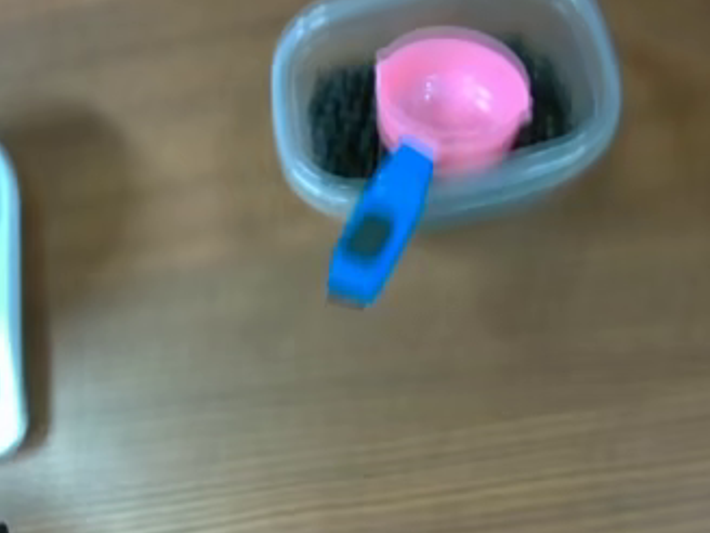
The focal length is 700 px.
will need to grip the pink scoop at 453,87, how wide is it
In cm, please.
Approximately 7.4cm

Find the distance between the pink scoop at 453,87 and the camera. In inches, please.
Approximately 14.2in

